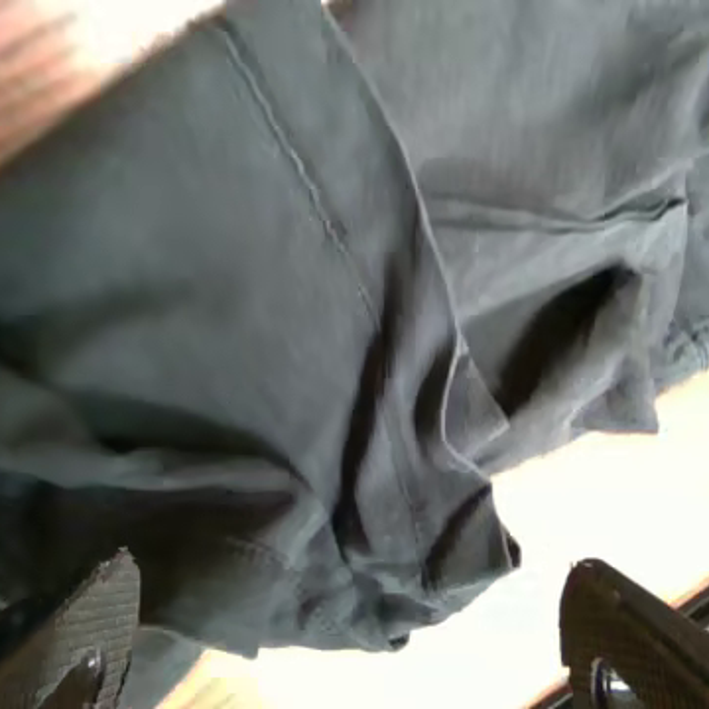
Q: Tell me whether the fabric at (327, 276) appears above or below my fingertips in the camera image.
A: above
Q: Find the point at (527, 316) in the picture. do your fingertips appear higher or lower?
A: lower
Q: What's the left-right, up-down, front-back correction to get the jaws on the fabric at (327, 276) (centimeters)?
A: left 0.6 centimetres, up 2.3 centimetres, forward 7.2 centimetres
